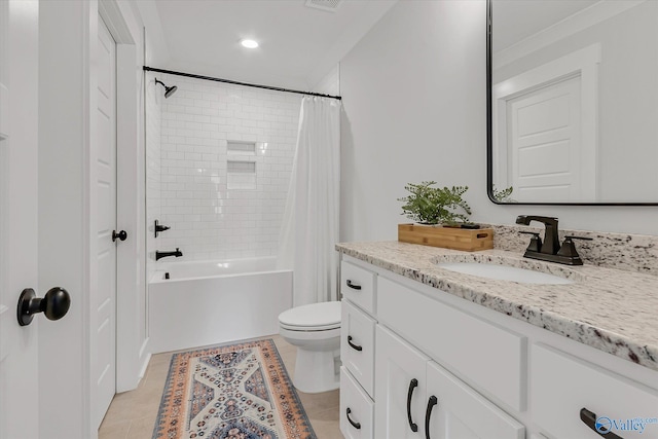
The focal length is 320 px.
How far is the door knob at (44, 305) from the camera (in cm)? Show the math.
Edge pixels: (17, 306), (70, 306)
Physical size ≈ 9.3 cm
Apparent size = 70 - 17 = 53 px
Distance = focal length · physical size / apparent size = 320 · 9.3 / 53 = 56.2 cm
